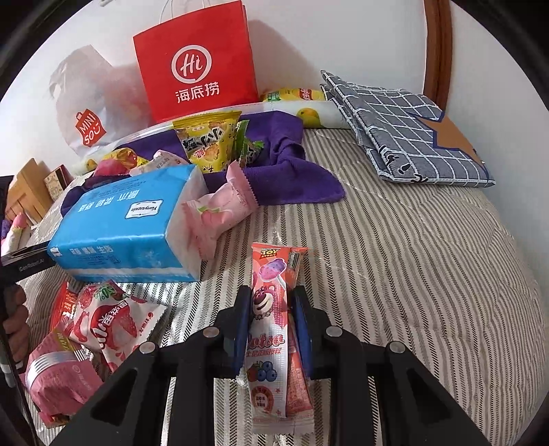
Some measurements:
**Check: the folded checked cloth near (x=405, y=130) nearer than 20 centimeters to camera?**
no

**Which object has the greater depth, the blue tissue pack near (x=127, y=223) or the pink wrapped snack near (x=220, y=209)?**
The pink wrapped snack is farther.

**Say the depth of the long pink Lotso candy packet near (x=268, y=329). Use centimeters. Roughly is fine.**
10 centimeters from the camera.

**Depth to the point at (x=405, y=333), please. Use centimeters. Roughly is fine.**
Depth: 11 centimeters.

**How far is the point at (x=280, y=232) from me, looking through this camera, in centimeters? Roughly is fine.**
Estimated at 18 centimeters.

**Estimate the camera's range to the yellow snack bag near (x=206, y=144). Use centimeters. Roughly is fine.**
Approximately 18 centimeters.

